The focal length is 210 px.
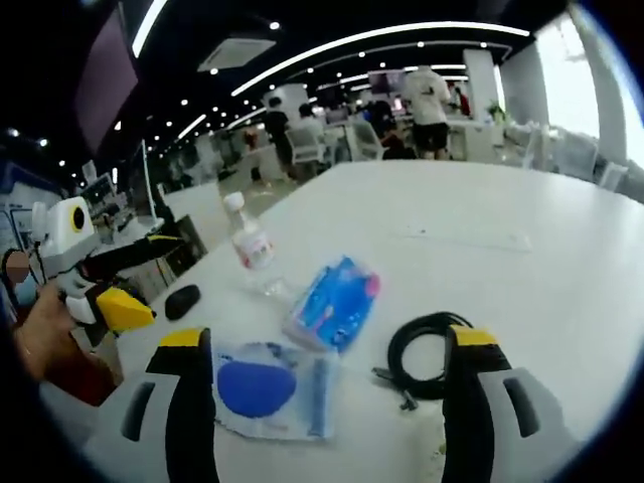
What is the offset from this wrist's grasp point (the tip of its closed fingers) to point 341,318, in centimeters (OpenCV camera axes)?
(0.8, 4.9, 13.3)

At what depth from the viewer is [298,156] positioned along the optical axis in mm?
2816

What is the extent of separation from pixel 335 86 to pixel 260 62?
182.5cm

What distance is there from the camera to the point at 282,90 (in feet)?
13.865

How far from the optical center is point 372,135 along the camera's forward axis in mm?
2122

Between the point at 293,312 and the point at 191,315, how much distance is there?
8.61 inches

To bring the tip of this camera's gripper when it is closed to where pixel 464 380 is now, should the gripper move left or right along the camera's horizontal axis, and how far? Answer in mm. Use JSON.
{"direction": "right", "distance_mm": 40}

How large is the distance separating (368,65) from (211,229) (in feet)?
16.299

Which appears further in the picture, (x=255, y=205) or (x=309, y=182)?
(x=255, y=205)

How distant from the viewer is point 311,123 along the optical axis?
100.86 inches

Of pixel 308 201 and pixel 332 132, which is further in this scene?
pixel 332 132

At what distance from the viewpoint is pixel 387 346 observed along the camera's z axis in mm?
221

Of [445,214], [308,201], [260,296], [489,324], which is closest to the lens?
[489,324]

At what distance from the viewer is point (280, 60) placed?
124.25 inches

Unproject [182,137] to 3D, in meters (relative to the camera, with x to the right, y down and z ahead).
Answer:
(-3.387, -2.362, 3.795)

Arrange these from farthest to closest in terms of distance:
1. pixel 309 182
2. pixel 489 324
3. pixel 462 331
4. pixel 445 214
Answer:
pixel 309 182 > pixel 445 214 > pixel 489 324 > pixel 462 331

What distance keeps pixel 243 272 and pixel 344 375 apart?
1.011ft

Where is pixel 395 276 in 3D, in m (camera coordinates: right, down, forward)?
(0.108, 0.060, 0.317)

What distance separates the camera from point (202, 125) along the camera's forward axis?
4094mm

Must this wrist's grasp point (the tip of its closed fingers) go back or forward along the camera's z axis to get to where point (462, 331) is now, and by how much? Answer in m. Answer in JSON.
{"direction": "back", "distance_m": 0.042}

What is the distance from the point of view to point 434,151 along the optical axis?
7.109 ft

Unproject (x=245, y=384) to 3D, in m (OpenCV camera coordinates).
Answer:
(-0.097, 0.176, 0.197)

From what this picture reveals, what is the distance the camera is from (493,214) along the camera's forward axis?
0.377m

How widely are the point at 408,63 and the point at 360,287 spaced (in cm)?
562.4

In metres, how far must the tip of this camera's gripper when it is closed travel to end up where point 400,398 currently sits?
0.130

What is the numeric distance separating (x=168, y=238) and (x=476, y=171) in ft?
2.896

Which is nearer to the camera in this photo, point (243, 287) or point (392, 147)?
point (243, 287)
